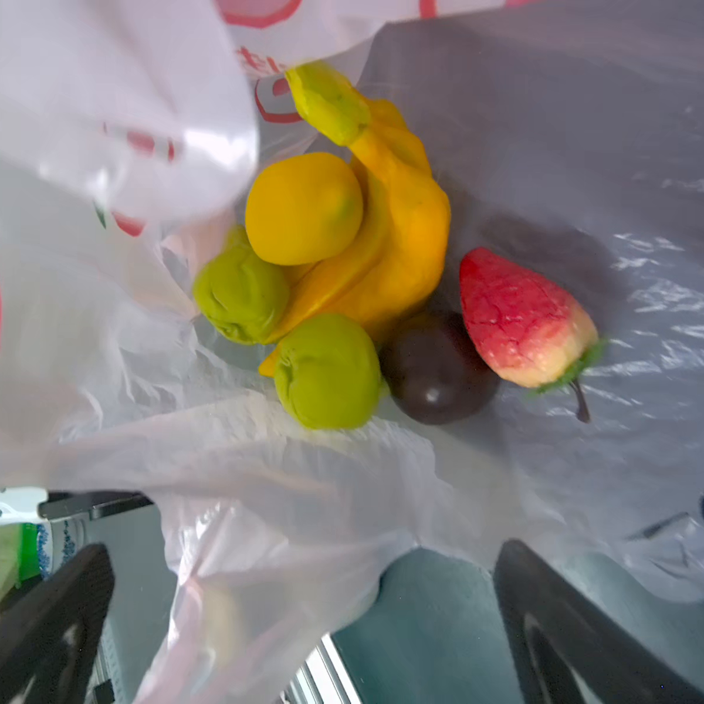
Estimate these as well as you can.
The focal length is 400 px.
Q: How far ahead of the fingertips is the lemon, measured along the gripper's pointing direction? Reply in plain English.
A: The along-axis distance from the fingertips to the lemon works out to 171 millimeters.
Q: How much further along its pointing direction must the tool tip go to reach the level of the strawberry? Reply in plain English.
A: The axial distance from the jaws to the strawberry is 100 millimeters.
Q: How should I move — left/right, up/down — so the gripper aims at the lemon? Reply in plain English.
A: To center the lemon on the tool axis, the gripper moves 7 millimeters right and 50 millimeters up.
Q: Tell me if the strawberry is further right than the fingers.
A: Yes
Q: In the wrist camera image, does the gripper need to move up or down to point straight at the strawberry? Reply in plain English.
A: Aiming the end effector at the strawberry requires, in the camera image, a move up.
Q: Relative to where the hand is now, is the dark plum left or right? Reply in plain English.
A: With the gripper as reference, the dark plum sits to the right.
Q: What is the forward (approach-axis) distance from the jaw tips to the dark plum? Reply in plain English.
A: Depth-wise, along the approach, the dark plum lies in front of the fingers by 116 millimeters.
